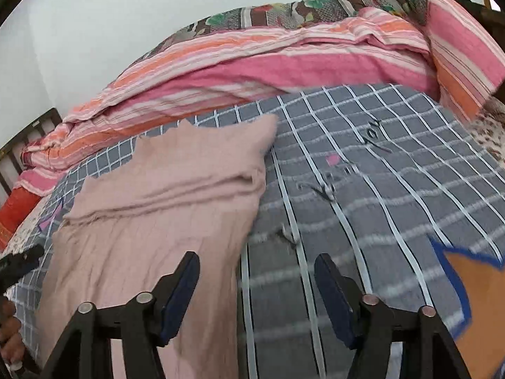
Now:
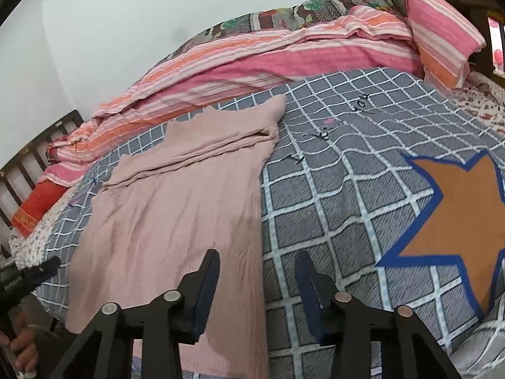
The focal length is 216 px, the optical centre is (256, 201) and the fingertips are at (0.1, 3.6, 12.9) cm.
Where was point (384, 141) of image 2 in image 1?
[409, 212]
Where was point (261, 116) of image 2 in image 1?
[244, 150]
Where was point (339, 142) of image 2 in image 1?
[353, 215]
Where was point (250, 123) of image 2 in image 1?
[229, 159]
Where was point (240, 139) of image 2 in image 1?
[214, 186]
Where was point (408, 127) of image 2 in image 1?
[434, 183]
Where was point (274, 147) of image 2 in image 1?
[259, 202]
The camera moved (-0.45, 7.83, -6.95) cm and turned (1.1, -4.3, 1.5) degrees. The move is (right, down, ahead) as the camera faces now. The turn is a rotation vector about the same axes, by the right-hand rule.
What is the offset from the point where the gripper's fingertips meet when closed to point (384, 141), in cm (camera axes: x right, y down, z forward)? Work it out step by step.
In image 1: (409, 212)
Lens distortion: too large to triangulate
Estimated depth ~ 21.2 cm
Right of the camera ~ 14.8 cm
Down from the camera ~ -7.0 cm
Offset = (right, down, depth) - fingertips = (14.8, -7.0, 21.2) - (0.1, 3.6, 12.9) = (14.7, -10.6, 8.3) cm
If I closed now, would that point be between the fingertips? no
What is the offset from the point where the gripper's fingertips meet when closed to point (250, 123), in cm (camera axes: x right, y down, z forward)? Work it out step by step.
In image 1: (229, 159)
Lens distortion: too large to triangulate
Estimated depth ~ 32.0 cm
Right of the camera ~ -0.9 cm
Down from the camera ~ -12.2 cm
Offset = (right, down, depth) - fingertips = (-0.9, -12.2, 32.0) - (0.1, 3.6, 12.9) = (-1.0, -15.8, 19.1) cm
If I closed now, would that point be between the fingertips? no
